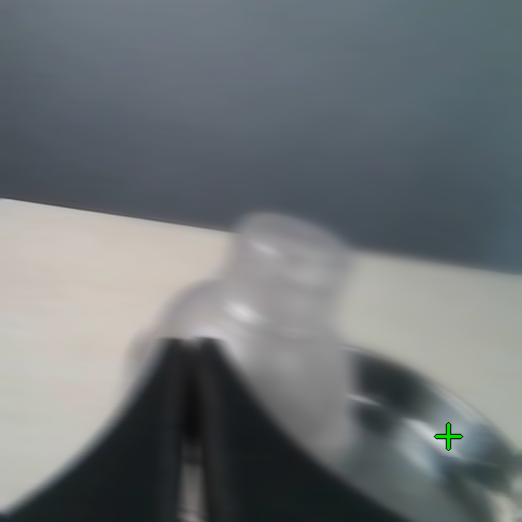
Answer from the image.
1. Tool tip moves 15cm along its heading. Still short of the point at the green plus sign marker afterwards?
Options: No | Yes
Yes
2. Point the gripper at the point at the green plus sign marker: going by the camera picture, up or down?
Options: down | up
down
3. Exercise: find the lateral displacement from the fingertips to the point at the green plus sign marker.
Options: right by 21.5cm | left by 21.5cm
right by 21.5cm
